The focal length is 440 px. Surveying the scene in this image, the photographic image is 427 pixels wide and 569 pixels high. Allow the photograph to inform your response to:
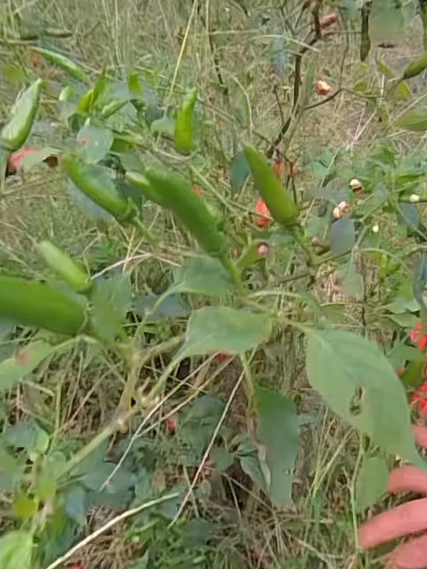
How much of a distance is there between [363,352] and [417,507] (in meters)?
0.279

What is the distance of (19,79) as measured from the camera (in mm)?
499

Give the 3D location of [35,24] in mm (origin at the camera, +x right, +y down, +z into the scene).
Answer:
(-175, -268, 466)

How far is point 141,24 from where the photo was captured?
56.3 cm

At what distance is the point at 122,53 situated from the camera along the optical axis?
60.1cm

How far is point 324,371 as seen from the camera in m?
0.118

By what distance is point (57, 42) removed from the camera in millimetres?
483

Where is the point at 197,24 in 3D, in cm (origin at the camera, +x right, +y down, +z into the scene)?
(-1.6, -32.5, 53.0)

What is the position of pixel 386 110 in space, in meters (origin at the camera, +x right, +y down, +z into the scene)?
(0.168, -0.170, 0.392)

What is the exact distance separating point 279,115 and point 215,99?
10.3 cm

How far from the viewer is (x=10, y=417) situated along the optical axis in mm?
476

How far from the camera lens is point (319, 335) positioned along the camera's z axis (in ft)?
0.406

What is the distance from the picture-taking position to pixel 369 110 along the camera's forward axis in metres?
0.404

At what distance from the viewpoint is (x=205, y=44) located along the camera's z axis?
0.558m
